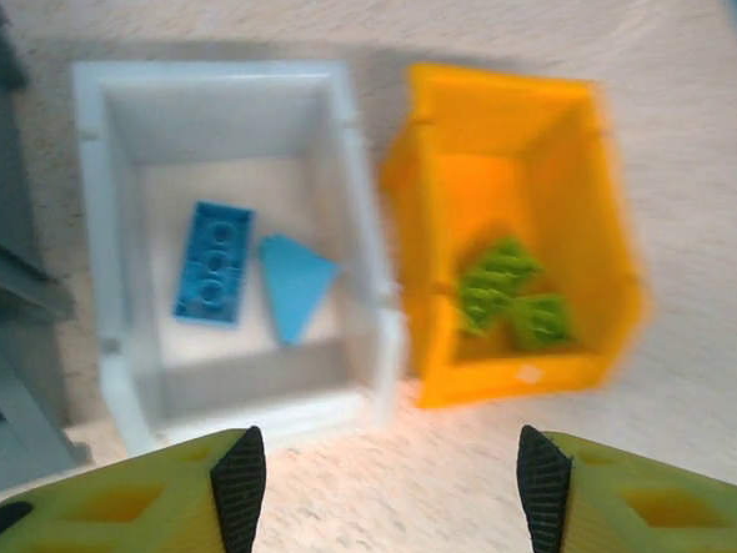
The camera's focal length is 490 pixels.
> In an image editor, if I drag the blue wedge horizontally until it overlaps the gripper, which direction, left or right, do I drag?
Right
> On which side should I place a label so it sits over the blue brick at column 214, row 260, left or right?
Left
